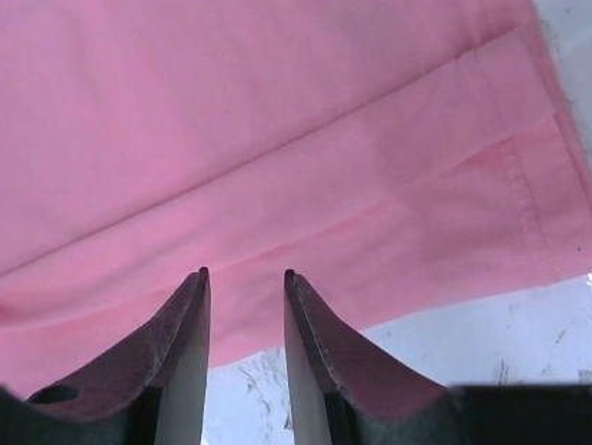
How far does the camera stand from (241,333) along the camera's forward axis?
26.3cm

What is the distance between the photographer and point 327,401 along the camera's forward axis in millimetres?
71

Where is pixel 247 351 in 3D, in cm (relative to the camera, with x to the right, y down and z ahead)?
(-2.3, 6.1, 26.4)

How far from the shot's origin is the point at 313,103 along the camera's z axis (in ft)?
0.793

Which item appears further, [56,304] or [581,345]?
[56,304]

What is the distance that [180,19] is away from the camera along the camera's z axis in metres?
0.260

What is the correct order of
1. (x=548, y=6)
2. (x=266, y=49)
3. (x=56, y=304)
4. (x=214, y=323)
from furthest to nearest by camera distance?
1. (x=56, y=304)
2. (x=214, y=323)
3. (x=266, y=49)
4. (x=548, y=6)

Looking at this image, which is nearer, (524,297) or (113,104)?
(524,297)

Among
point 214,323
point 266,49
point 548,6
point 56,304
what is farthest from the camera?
point 56,304

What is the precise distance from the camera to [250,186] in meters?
0.255

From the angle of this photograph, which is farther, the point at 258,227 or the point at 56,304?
the point at 56,304

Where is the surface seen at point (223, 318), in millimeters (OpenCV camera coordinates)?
(-35, 46, 266)

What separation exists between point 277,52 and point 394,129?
6.3 cm

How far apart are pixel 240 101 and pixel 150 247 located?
0.086 metres

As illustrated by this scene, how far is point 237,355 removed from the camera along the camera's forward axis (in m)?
0.266

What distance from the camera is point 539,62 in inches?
8.30

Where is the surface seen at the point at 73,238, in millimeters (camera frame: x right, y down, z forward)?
(-121, 9, 295)

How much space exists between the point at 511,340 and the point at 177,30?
7.86 inches

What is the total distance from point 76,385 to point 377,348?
49 millimetres

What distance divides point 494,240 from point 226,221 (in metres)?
0.116

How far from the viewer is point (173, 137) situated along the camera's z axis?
0.267 metres

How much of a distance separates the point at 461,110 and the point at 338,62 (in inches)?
2.14

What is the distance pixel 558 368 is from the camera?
219mm
